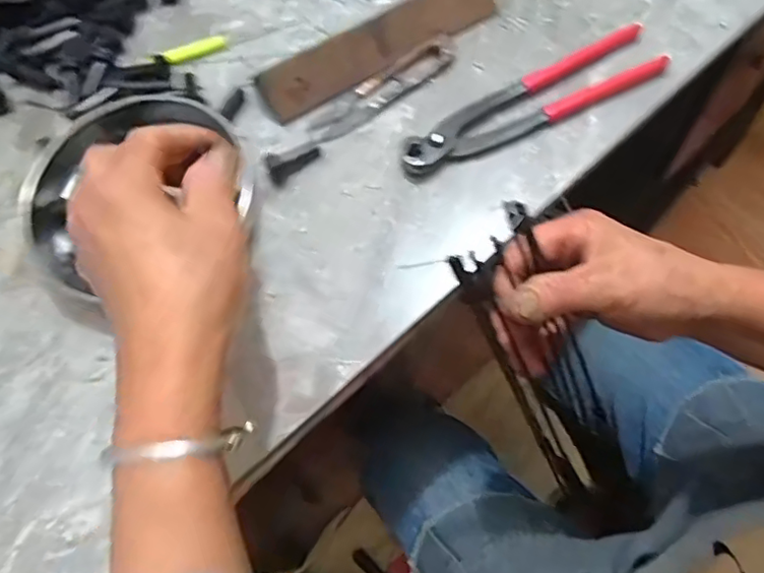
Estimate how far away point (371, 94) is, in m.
0.413
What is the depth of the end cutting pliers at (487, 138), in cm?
40.8
